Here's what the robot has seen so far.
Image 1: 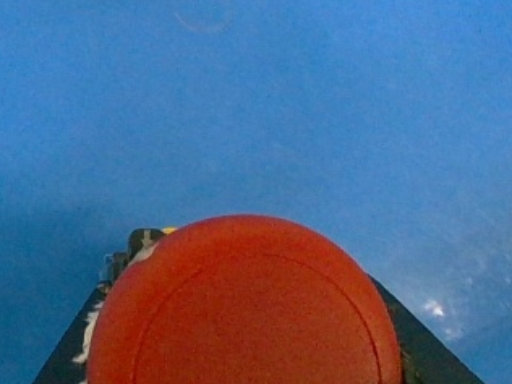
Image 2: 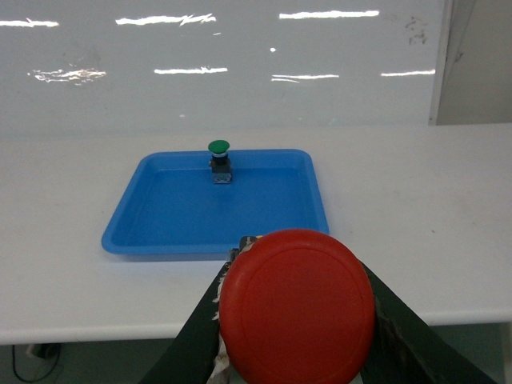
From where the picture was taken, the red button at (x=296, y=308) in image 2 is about 6.8 cm away.
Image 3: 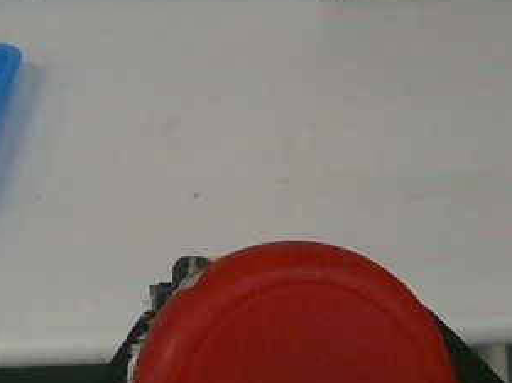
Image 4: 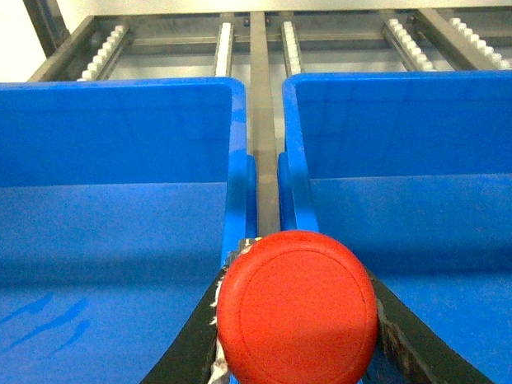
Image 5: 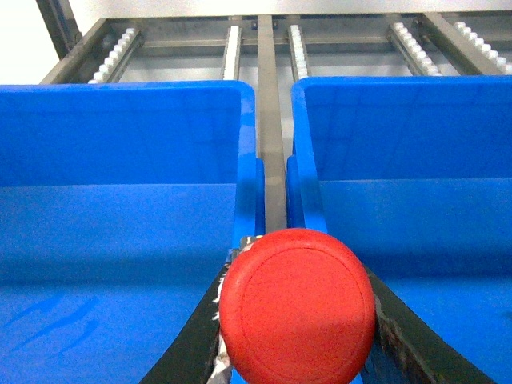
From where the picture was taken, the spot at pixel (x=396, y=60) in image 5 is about 92.8 cm away.
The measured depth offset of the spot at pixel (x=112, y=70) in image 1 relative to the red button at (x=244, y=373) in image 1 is 8.2 cm.
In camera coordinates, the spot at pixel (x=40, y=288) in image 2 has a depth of 43.6 cm.
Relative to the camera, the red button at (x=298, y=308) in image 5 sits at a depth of 6.9 cm.
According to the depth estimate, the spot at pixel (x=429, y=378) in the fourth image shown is 6.2 cm from the camera.
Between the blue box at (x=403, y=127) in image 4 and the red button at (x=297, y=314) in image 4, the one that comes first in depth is the red button.
